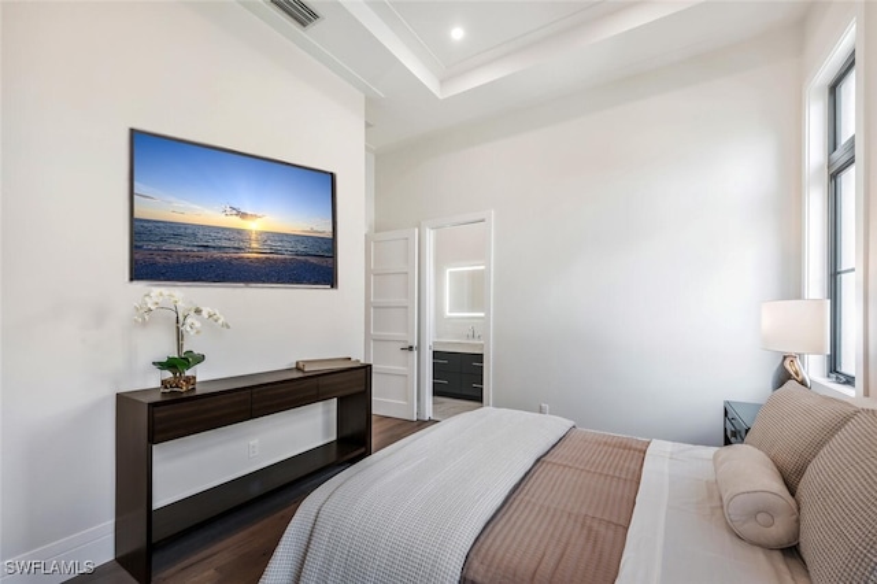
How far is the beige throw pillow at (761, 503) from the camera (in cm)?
106.8
